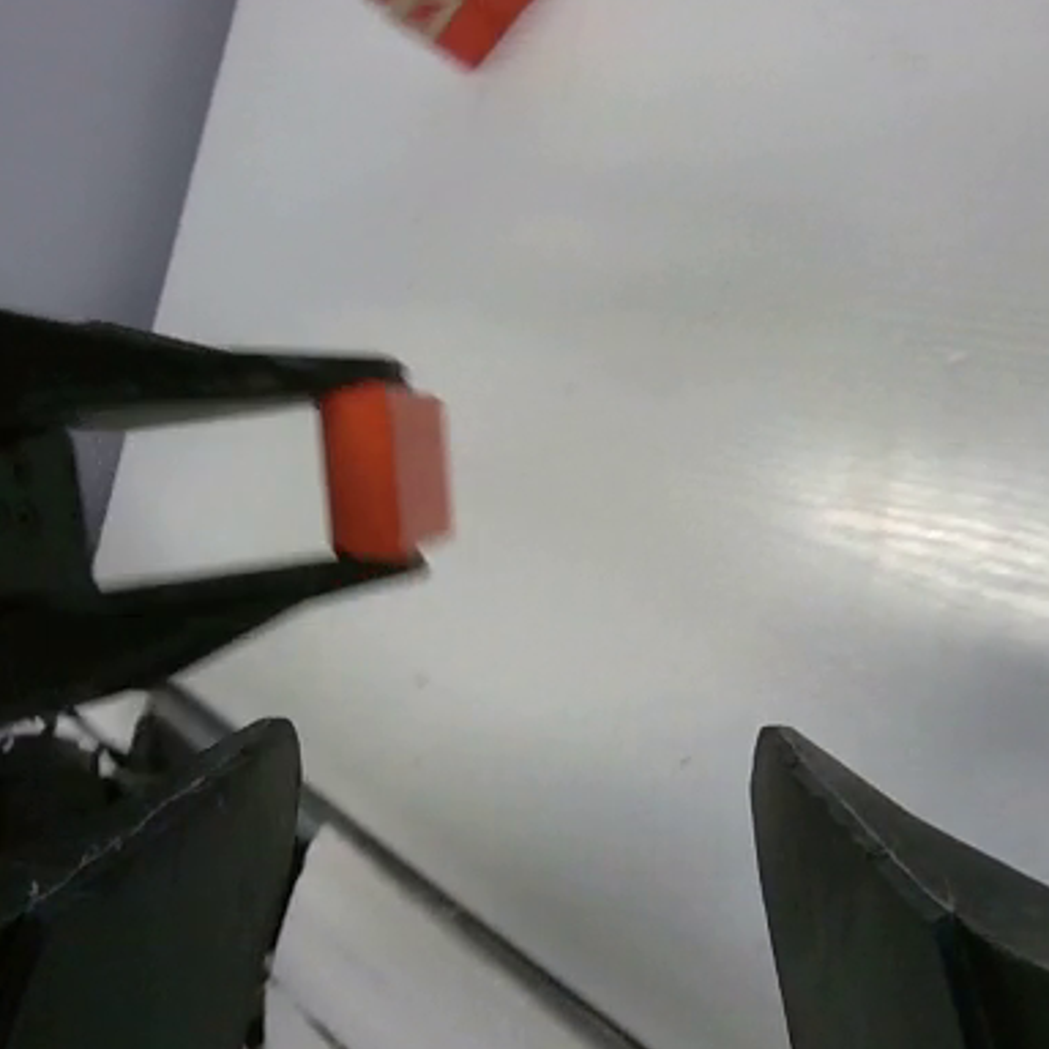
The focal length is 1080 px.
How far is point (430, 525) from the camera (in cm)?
19.1
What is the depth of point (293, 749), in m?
0.154
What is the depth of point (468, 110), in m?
0.557
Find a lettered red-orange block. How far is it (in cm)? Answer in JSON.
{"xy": [463, 4], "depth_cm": 52.0}
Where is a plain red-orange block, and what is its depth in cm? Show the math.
Pixel: (389, 493)
Opposite edges: (380, 382), (393, 562)
Span in the image = sqrt((393 - 380)^2 + (562 - 382)^2) = 180 px
True span ≈ 3.1 cm
Depth = focal length * true span / span in the image = 1080 * 3.1 / 180 = 18.6 cm
